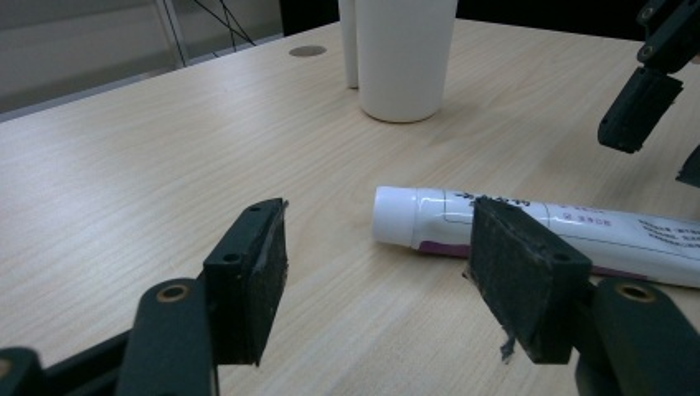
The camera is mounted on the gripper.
**What's the range from the camera to the spot at pixel [661, 60]? Measure in m.**
0.174

**Point to the cap.**
[397, 216]

